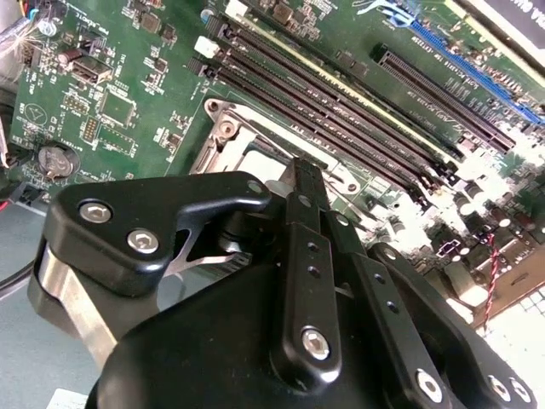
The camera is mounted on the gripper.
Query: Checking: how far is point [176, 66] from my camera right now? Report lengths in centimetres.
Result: 17.1
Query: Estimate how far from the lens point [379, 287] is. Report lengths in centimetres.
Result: 9.0
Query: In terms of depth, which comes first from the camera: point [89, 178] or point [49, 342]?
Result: point [49, 342]
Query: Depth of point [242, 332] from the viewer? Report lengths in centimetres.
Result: 6.8
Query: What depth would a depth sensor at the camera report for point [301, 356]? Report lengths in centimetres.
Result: 6.0
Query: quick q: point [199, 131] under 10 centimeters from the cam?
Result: No
